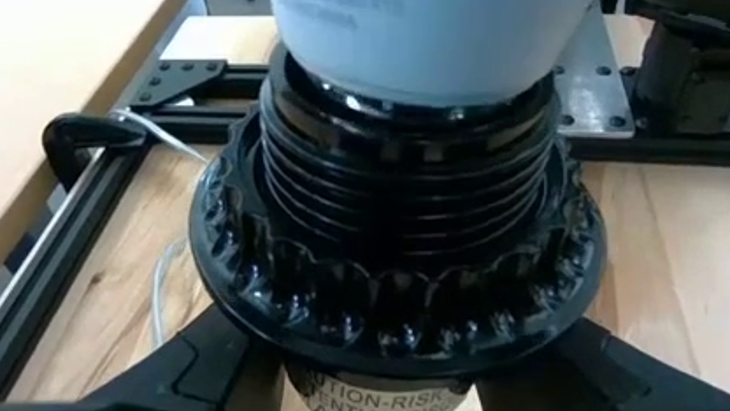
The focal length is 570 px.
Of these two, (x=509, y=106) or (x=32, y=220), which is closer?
(x=509, y=106)

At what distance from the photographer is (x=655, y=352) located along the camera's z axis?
28.5 centimetres

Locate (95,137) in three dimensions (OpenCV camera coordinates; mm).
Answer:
(-188, -47, 382)

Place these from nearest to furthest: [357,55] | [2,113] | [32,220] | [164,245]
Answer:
[357,55]
[164,245]
[32,220]
[2,113]

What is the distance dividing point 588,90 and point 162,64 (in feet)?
1.059

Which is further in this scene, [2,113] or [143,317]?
[2,113]

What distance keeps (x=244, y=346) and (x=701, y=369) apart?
0.275 meters

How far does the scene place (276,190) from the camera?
0.072 m

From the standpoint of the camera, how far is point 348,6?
5.5 cm

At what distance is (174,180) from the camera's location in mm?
385

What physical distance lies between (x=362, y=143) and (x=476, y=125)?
0.49 inches

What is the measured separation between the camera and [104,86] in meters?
0.466

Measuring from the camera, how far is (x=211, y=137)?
15.91 inches

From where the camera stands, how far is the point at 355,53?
0.058 metres

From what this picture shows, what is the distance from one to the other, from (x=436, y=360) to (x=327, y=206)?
0.070 feet

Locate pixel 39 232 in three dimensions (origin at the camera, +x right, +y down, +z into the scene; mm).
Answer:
(-236, 20, 395)

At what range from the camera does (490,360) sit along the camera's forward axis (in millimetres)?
66

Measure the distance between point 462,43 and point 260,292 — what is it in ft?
0.122

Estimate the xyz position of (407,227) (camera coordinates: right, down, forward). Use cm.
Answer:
(0.5, 0.2, 6.6)

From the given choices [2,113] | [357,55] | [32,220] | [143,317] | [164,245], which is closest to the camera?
[357,55]

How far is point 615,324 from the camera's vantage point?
29.6 cm

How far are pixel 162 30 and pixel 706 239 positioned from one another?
490 mm
